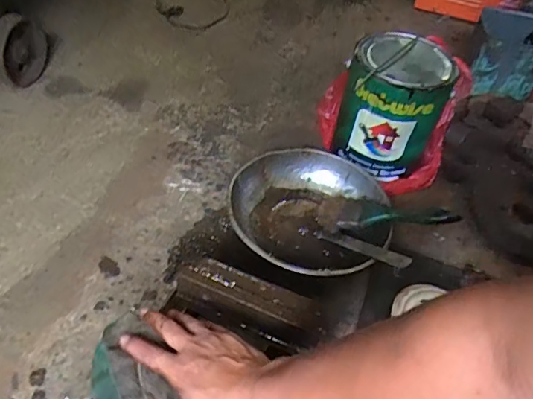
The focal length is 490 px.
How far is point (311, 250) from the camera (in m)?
0.733
